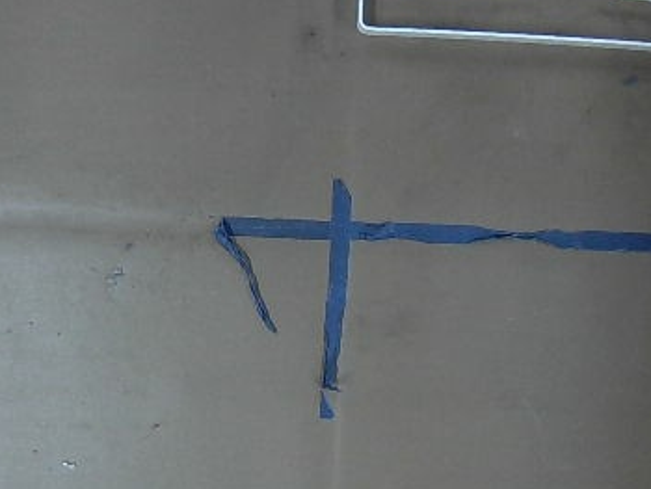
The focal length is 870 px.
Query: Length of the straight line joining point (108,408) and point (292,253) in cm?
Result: roughly 13.0 cm
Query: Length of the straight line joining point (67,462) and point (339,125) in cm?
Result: roughly 23.3 cm
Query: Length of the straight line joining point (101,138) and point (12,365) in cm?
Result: roughly 13.1 cm
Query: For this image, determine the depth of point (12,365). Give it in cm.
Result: roughly 45.5 cm
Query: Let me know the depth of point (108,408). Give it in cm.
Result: roughly 45.9 cm
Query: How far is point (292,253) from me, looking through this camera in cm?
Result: roughly 45.6 cm
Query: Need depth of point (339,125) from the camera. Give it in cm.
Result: roughly 45.2 cm
